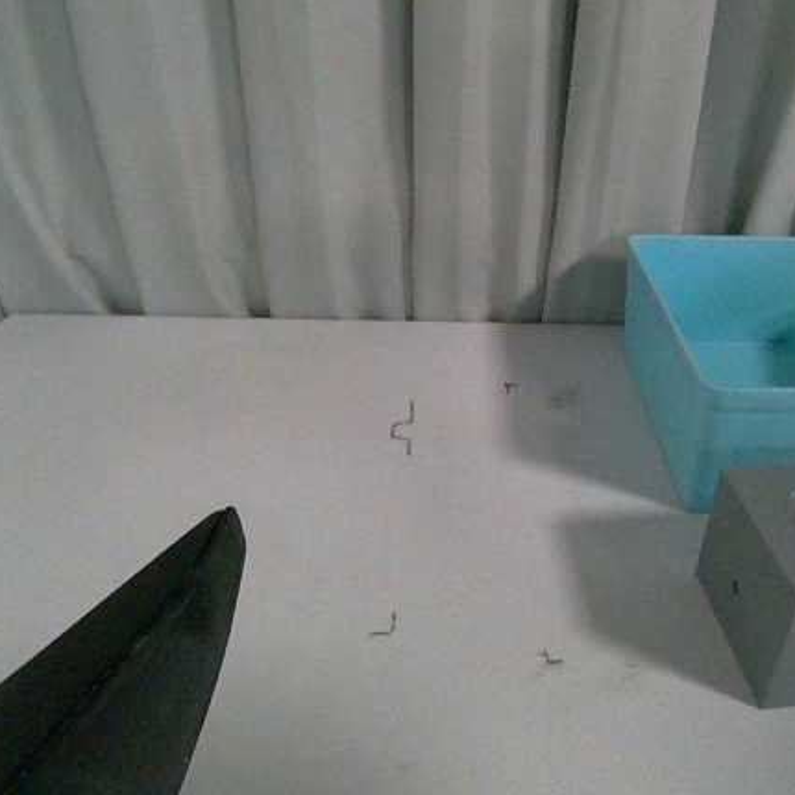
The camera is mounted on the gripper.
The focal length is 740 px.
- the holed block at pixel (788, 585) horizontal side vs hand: right
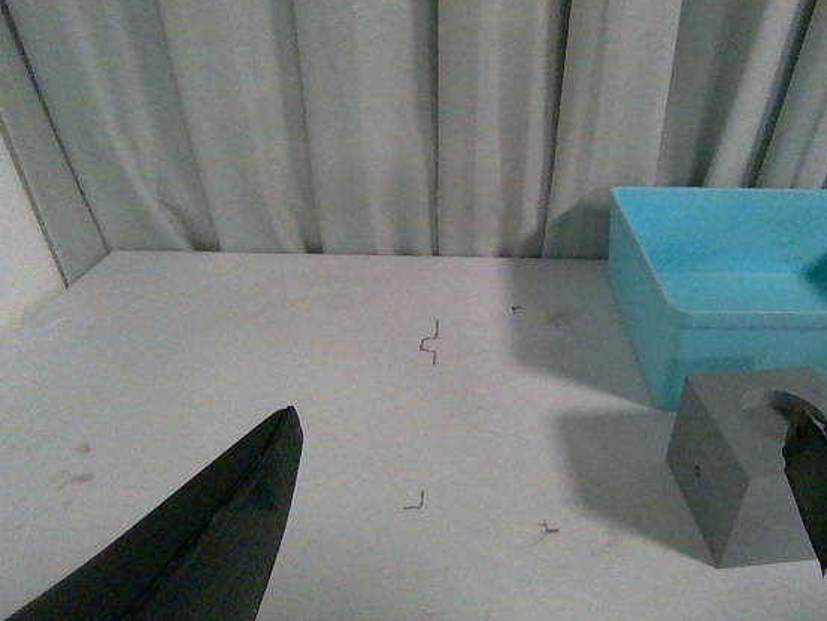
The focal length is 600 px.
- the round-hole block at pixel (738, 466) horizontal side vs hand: right
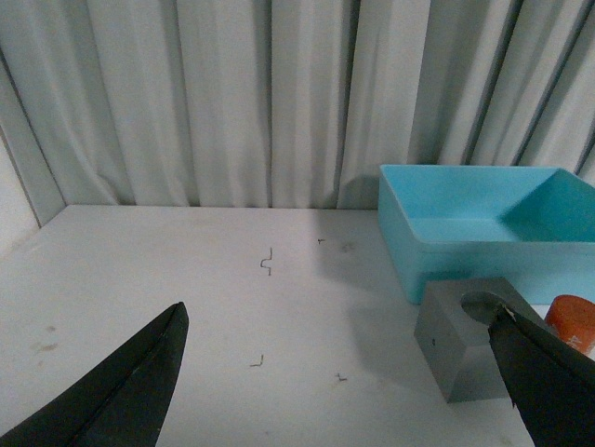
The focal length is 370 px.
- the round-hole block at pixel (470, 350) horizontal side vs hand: right
